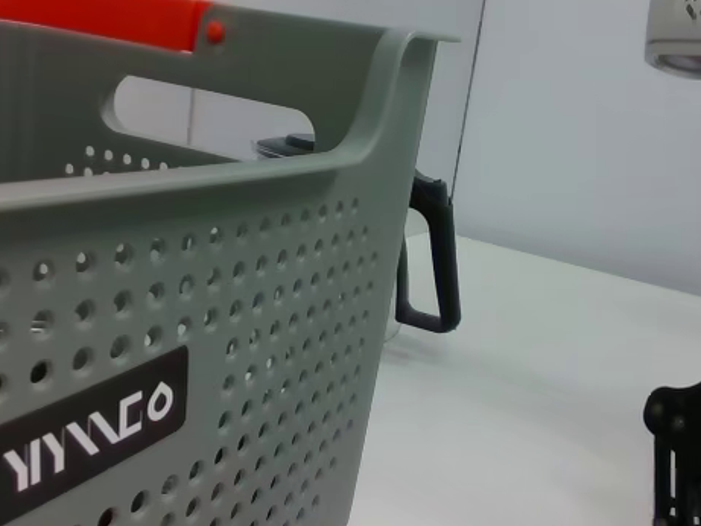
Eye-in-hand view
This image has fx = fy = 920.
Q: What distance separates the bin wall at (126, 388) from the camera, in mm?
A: Roughly 205 millimeters
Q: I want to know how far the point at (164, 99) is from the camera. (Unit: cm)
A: Roughly 58.4 centimeters
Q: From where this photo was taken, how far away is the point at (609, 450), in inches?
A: Roughly 18.7 inches
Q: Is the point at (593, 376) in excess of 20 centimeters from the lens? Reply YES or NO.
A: YES
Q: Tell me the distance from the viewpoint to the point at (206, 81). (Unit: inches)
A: Roughly 15.7 inches
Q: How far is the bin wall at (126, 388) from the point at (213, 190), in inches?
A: Roughly 1.9 inches
